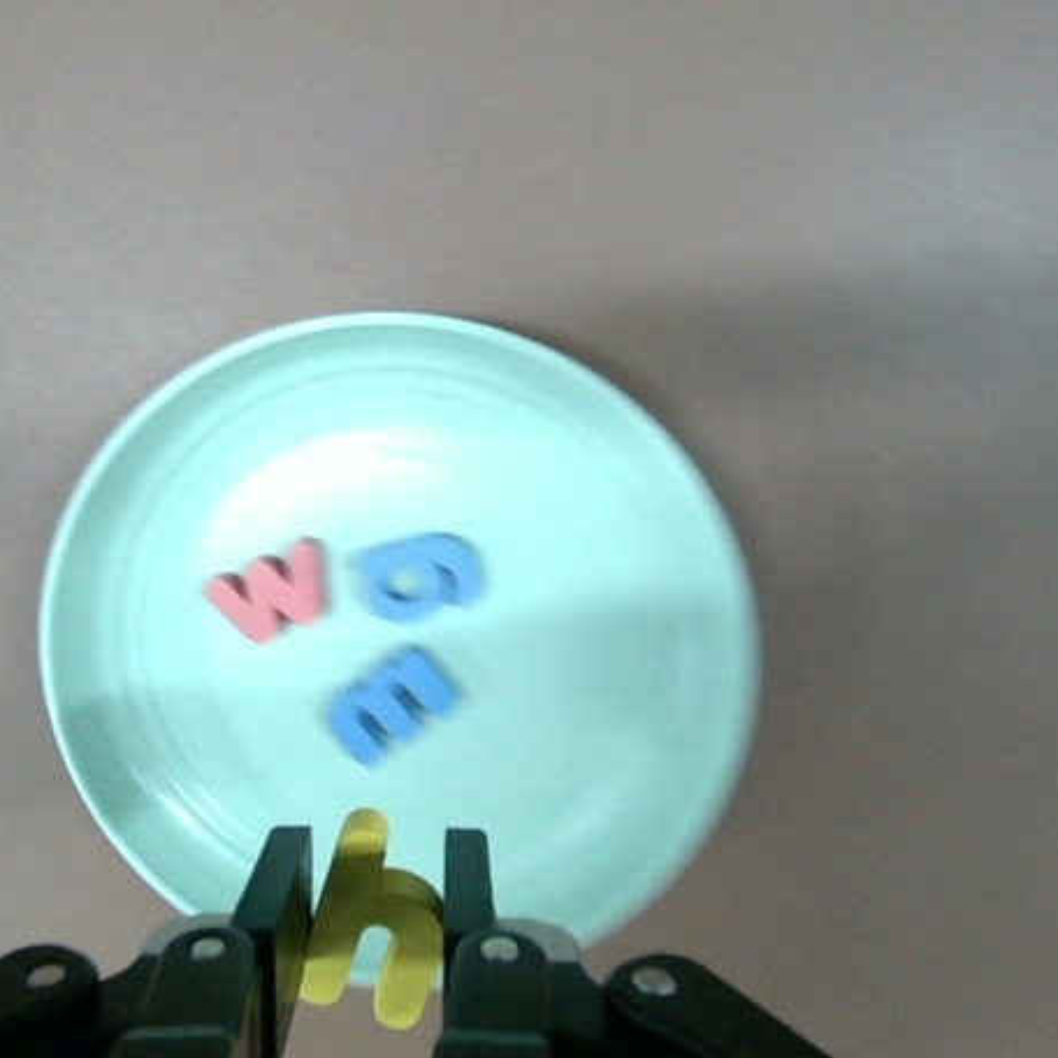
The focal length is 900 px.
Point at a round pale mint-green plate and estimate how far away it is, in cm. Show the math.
Location: (597, 660)
Edge pixels: (45, 591), (757, 649)
Apparent size = sqrt((757 - 45)^2 + (649 - 591)^2) = 714 px
Actual size ≈ 19.7 cm
Distance from the camera = focal length * actual size / apparent size = 900 * 19.7 / 714 = 24.8 cm
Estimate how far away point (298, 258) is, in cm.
24.9
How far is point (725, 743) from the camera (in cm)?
25.2
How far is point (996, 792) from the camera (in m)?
0.28
